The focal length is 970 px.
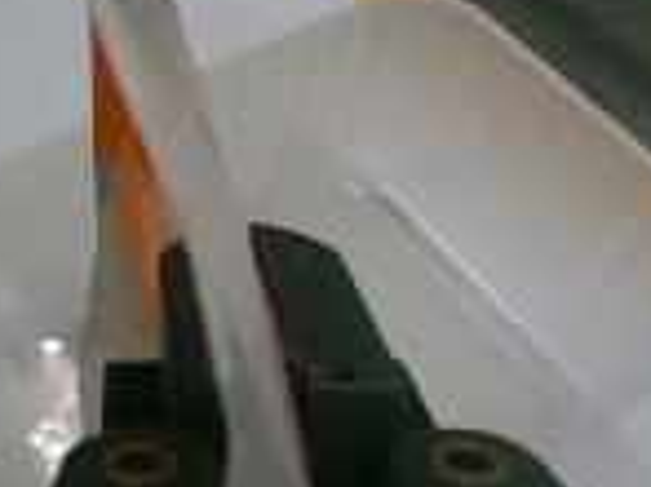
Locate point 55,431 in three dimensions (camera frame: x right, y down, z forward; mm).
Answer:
(-90, 63, 312)

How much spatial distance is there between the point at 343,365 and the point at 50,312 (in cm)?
25.7

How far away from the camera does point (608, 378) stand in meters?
0.337

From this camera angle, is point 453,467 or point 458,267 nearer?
point 453,467

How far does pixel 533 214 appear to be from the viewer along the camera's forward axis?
1.134 feet

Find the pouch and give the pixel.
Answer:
[241, 343]

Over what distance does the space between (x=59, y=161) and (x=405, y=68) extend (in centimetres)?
13.5

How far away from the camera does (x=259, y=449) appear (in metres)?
0.076

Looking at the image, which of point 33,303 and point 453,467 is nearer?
point 453,467

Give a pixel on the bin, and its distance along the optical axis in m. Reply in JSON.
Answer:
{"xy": [462, 192], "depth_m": 0.366}

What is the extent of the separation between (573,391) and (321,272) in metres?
0.270

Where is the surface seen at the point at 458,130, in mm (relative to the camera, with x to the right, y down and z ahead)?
(45, -40, 355)

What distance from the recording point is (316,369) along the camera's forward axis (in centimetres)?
8.1

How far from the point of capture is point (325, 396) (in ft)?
0.259

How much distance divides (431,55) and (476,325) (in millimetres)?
98

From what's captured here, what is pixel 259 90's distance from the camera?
0.314 meters

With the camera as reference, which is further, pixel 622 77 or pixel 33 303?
pixel 622 77

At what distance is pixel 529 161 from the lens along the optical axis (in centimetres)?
33.8

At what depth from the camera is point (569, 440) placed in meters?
0.328
